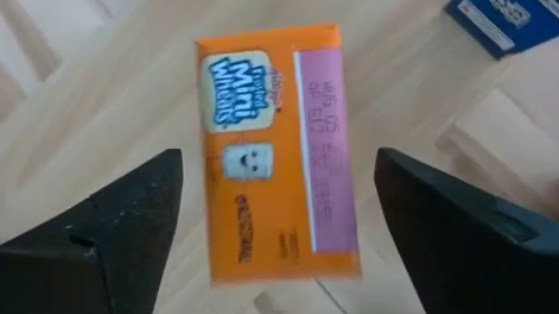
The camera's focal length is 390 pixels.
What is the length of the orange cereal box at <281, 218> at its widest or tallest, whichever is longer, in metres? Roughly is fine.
0.07 m
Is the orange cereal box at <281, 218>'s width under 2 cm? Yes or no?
No
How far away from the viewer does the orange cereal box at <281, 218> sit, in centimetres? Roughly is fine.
11 cm
